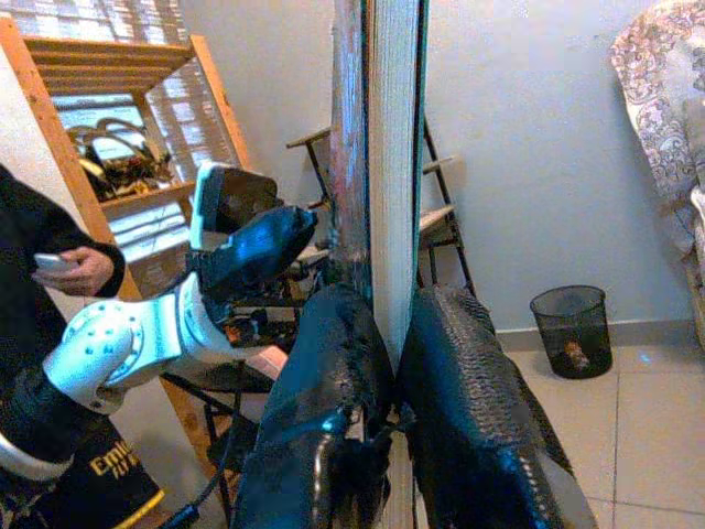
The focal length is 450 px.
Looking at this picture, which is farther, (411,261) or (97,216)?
(97,216)

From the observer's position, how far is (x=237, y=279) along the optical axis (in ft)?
0.68

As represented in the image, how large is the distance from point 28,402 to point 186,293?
4.90 inches

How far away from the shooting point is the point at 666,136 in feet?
3.76

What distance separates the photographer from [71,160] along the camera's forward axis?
1.06 meters

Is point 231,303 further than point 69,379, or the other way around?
point 69,379

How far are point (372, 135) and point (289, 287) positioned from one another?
0.621 feet

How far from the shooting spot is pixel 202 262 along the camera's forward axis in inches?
9.58

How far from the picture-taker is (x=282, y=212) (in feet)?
0.65

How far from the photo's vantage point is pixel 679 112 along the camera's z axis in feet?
3.72

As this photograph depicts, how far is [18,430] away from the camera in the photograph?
0.897 feet

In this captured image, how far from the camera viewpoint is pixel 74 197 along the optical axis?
104.0cm

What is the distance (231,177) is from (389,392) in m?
0.22

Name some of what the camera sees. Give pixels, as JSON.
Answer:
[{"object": "wooden shelf", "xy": [110, 52]}, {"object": "phone", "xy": [66, 265]}]

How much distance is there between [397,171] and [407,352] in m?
0.03

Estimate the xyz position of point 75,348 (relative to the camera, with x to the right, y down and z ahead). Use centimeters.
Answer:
(-17.5, 5.6, 28.1)

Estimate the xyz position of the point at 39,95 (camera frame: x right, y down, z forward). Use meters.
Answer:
(-0.723, -0.379, 1.027)

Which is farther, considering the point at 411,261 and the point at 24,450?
the point at 24,450
